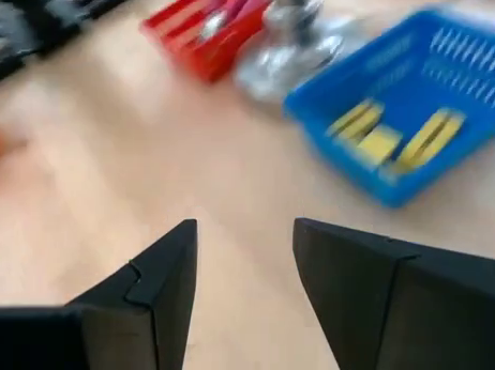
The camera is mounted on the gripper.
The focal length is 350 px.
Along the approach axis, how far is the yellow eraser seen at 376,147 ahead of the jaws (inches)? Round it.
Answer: That'd be 6 inches.
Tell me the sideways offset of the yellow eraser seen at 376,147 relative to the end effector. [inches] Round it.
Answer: 4 inches right or so.
